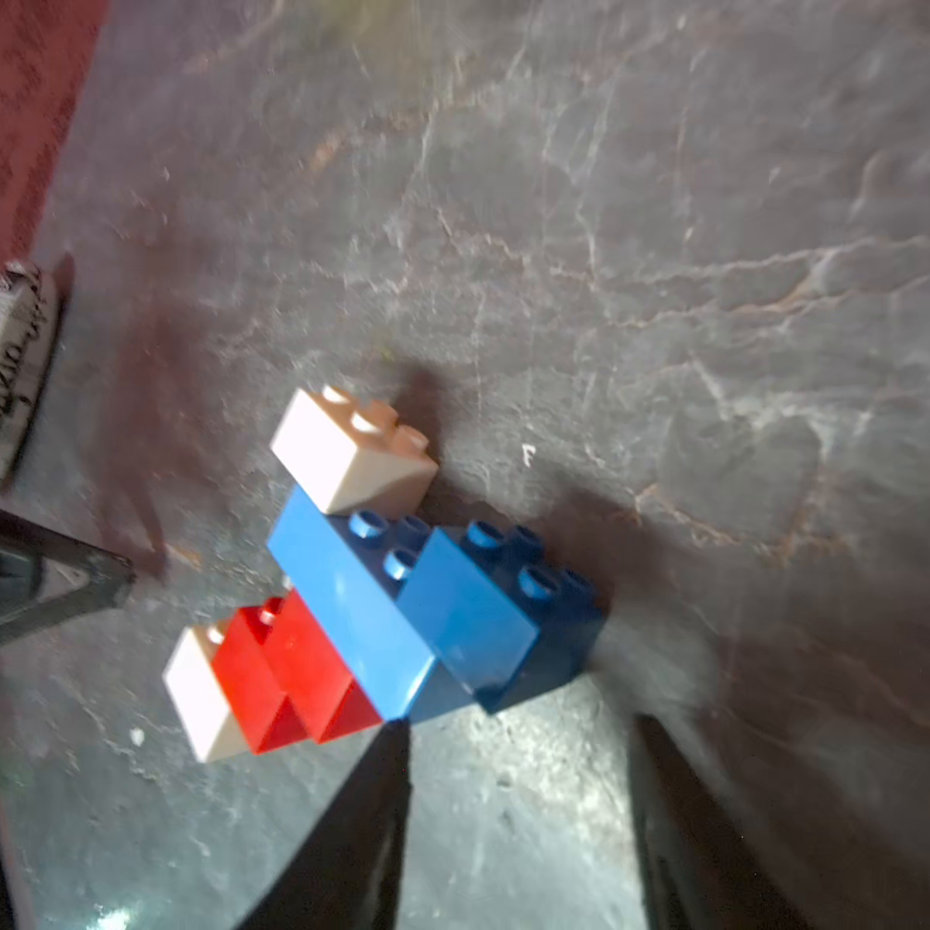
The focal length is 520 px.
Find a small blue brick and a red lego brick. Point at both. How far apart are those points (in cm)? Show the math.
Small blue brick: pixel (347, 559), depth ~ 12.5 cm
Red lego brick: pixel (265, 714), depth ~ 13.2 cm
Difference across the image ~ 4.5 cm
Depth difference = 13.2 - 12.5 = 0.7 cm
Total distance = sqrt(difference across the image**2 + depth difference**2) = sqrt(4.5**2 + 0.7**2) = 4.6 cm
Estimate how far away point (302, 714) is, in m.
0.12
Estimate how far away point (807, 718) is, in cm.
9.7
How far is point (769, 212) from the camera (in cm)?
11.5
